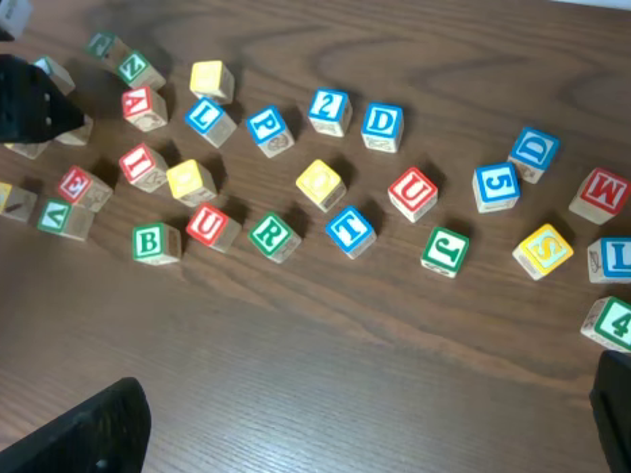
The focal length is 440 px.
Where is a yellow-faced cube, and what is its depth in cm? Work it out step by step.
Pixel: (542, 252)
Endpoints: (524, 267), (562, 236)
Size in the image = √((562 - 524)² + (267 - 236)²) = 49 px
Actual size ≈ 3.6 cm
Depth = focal length · actual size / size in the image = 440 · 3.6 / 49 = 32.3 cm
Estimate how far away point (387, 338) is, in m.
0.366
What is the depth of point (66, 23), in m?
0.506
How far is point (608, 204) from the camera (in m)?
0.330
